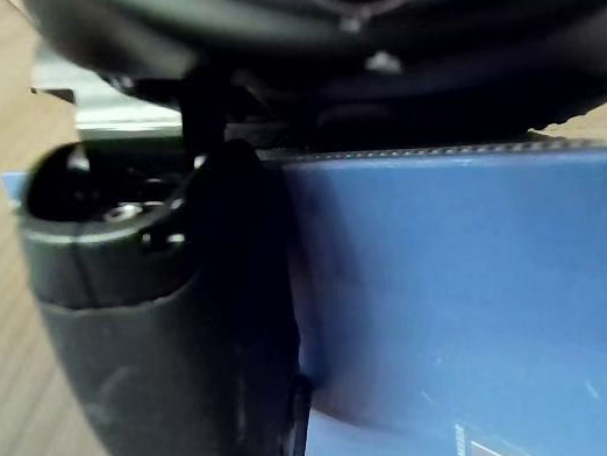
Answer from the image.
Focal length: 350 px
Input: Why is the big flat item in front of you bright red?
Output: It isn't red; it's blue.
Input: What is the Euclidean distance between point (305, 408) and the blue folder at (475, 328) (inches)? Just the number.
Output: 1.9
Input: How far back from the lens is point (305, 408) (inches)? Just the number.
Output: 3.3
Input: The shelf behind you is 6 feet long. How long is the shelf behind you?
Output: 6 feet
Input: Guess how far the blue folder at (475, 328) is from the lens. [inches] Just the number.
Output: 2.4
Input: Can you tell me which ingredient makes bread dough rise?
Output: Yeast
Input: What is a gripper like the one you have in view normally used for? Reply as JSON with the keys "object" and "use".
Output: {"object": "gripper", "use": "grasping and holding things"}
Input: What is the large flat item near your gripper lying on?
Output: On a light wood-look surface.
